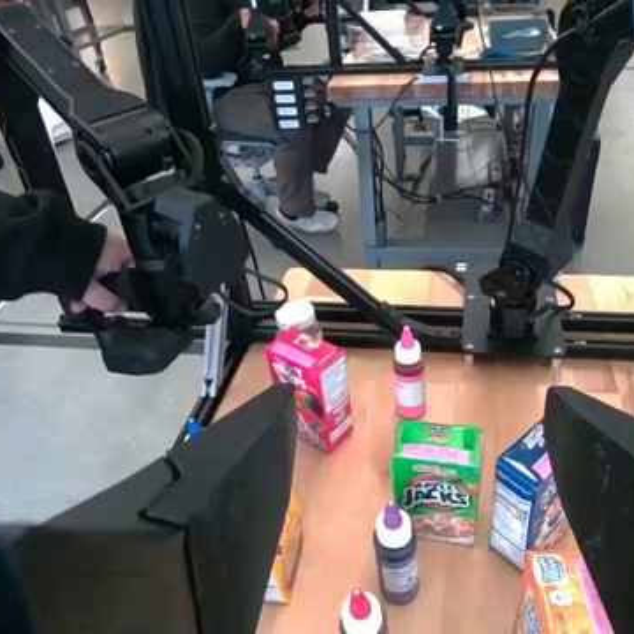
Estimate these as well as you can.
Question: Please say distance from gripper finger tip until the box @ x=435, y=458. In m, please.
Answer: roughly 0.366 m

